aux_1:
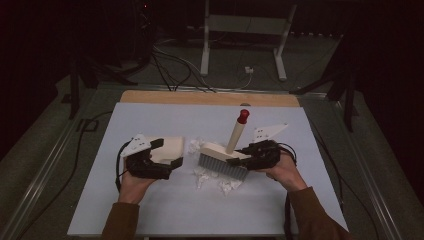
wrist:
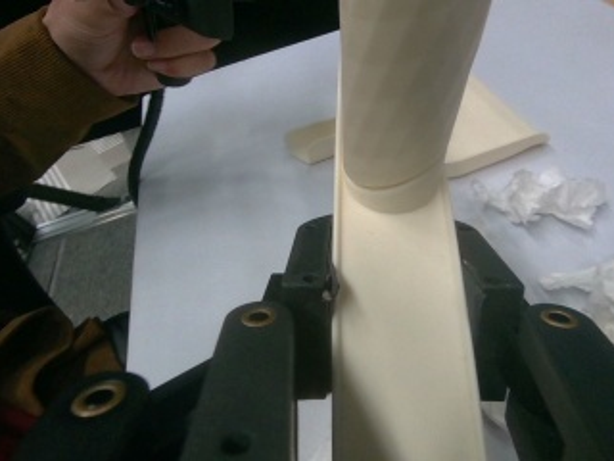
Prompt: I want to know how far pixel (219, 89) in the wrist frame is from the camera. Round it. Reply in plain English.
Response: Close to 48 cm.

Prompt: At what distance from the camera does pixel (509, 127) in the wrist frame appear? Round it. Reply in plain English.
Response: Roughly 32 cm.

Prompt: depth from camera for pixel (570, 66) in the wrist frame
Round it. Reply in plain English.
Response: I'd say 35 cm.

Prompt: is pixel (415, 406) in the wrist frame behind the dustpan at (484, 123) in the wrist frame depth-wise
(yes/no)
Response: No.

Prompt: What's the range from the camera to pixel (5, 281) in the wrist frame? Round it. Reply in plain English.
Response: It's about 46 cm away.

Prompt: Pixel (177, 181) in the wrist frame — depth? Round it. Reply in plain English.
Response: Close to 39 cm.

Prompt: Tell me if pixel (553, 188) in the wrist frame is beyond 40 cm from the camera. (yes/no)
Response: No.

